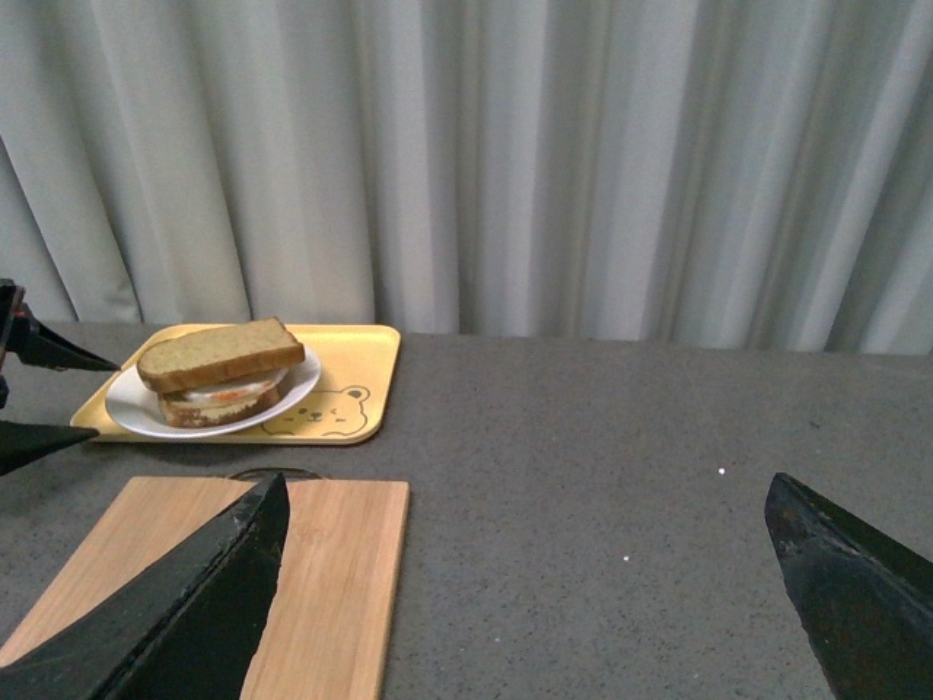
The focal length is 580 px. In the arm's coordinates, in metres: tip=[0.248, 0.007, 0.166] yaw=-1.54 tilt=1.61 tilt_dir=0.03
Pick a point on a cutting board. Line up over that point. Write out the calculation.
Cutting board: at (321, 569)
Spot straight below the gripper: below the picture
Offset right in the picture ≈ -0.118 m
Offset up in the picture ≈ 0.212 m
Picture right, in the arm's axes = (cos(yaw), sin(yaw)) = (cos(-1.54), sin(-1.54)) = (0.031, -1.000)
Picture up, in the arm's axes = (-sin(yaw), cos(yaw)) = (1.000, 0.031)
Move = offset right × picture right + offset up × picture up = -0.118 × (0.031, -1.000) + 0.212 × (1.000, 0.031) = (0.208, 0.125) m
Goal = tip + move = (0.248, 0.007) + (0.208, 0.125) = (0.456, 0.132) m
Distance to move = √(0.208² + 0.125²) = 0.243 m
Lined up already (within 0.02 m)? 0.243 ≥ 0.02, so no
